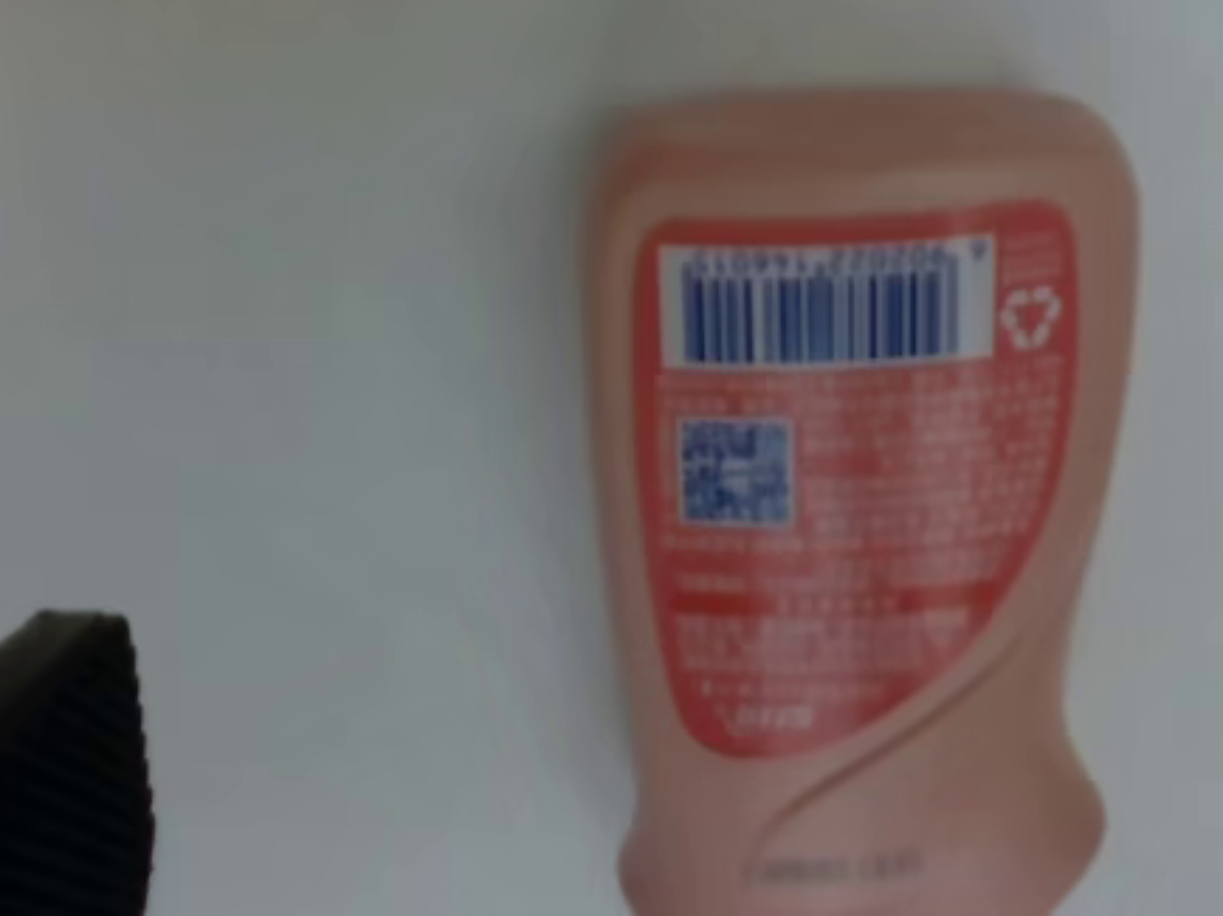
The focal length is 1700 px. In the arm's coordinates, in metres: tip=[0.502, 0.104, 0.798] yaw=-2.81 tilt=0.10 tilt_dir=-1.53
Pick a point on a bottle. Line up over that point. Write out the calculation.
Bottle: pixel (860, 302)
Where the gripper would land: (669, 454)
Gap right in the image ≈ 0.017 m
Gap up in the image ≈ 0.015 m
Image right, in the arm's axes = (cos(yaw), sin(yaw)) = (cos(-2.81), sin(-2.81)) = (-0.946, -0.326)
Image up, in the arm's axes = (-sin(yaw), cos(yaw)) = (0.326, -0.946)
Move = gap right × image right + gap up × image up = 0.017 × (-0.946, -0.326) + 0.015 × (0.326, -0.946) = (-0.011, -0.020) m
New position = tip + move = (0.502, 0.104) + (-0.011, -0.020) = (0.491, 0.084) m
Distance to move = √((-0.011)² + (-0.020)²) = 0.023 m
Lined up to begin with (within 0.02 m)? 0.023 ≥ 0.02, so no
